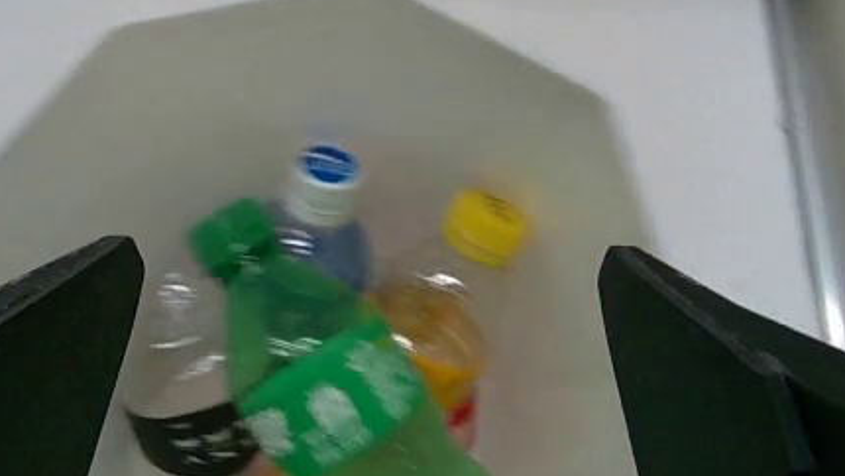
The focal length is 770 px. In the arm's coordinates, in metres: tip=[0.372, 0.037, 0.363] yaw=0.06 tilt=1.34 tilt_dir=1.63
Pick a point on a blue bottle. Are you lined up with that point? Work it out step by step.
Blue bottle: at (319, 231)
Spot straight below the gripper: (390, 387)
Error right in the image ≈ -0.035 m
Error up in the image ≈ 0.081 m
Image right, in the arm's axes = (cos(yaw), sin(yaw)) = (cos(0.06), sin(0.06)) = (0.998, 0.060)
Image up, in the arm's axes = (-sin(yaw), cos(yaw)) = (-0.060, 0.998)
Move = error right × image right + error up × image up = -0.035 × (0.998, 0.060) + 0.081 × (-0.060, 0.998) = (-0.040, 0.079) m
New position = tip + move = (0.372, 0.037) + (-0.040, 0.079) = (0.332, 0.116) m
Length of the move = √((-0.040)² + 0.079²) = 0.089 m
Lined up (within 0.02 m)? 0.089 ≥ 0.02, so no
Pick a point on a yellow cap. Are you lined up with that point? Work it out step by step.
Yellow cap: at (486, 227)
Spot straight below the gripper: (390, 387)
Error right in the image ≈ 0.036 m
Error up in the image ≈ 0.068 m
Image right, in the arm's axes = (cos(yaw), sin(yaw)) = (cos(0.06), sin(0.06)) = (0.998, 0.060)
Image up, in the arm's axes = (-sin(yaw), cos(yaw)) = (-0.060, 0.998)
Move = error right × image right + error up × image up = 0.036 × (0.998, 0.060) + 0.068 × (-0.060, 0.998) = (0.032, 0.070) m
New position = tip + move = (0.372, 0.037) + (0.032, 0.070) = (0.404, 0.107) m
Length of the move = √(0.032² + 0.070²) = 0.077 m
Lined up (within 0.02 m)? 0.077 ≥ 0.02, so no
